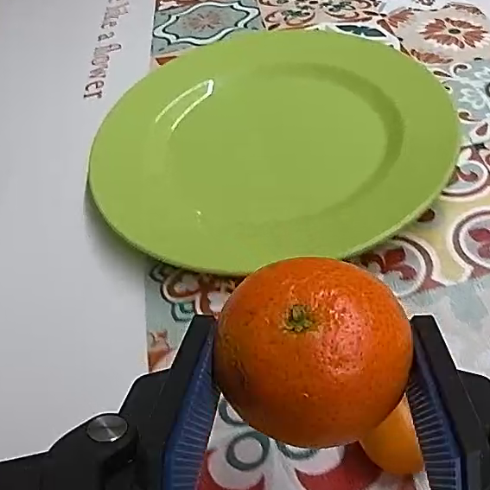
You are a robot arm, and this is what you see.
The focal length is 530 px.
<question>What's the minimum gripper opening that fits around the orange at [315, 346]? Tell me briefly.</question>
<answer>About 1.5 inches, judging by the image.</answer>
